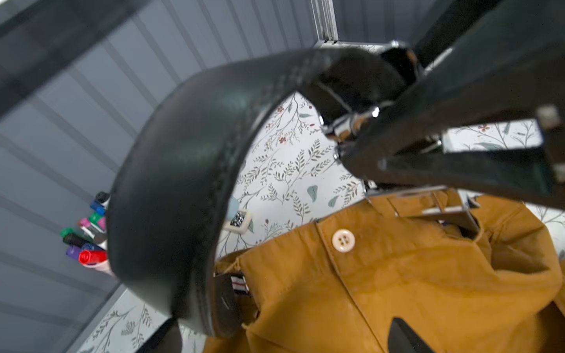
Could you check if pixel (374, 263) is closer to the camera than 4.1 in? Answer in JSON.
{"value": false}
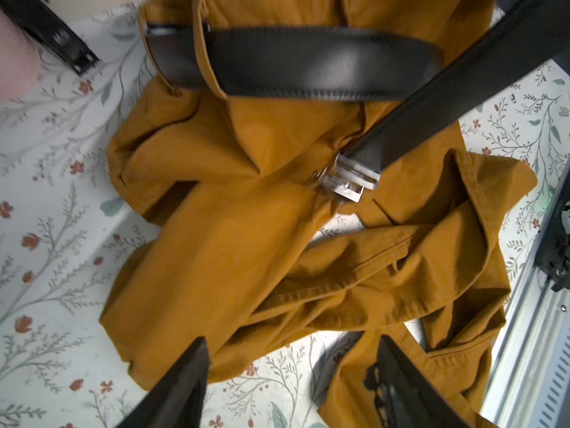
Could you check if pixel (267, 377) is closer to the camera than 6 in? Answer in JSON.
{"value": false}
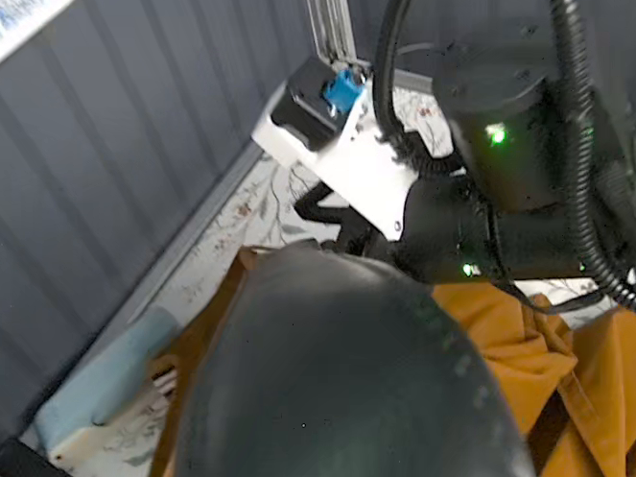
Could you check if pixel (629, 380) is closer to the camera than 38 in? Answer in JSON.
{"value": true}
